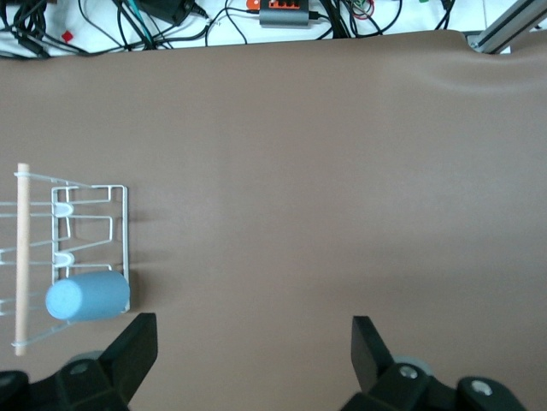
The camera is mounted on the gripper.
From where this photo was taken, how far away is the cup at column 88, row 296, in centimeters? 45.0 centimeters or so.
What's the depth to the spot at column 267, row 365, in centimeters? Approximately 59.0 centimeters.
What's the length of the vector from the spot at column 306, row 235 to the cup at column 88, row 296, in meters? Roughly 0.356 meters.
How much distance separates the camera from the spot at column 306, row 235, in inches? Depth: 23.9 inches.
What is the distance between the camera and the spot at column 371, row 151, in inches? Close to 24.3 inches.
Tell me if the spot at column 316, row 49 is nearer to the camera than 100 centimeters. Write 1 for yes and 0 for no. 1
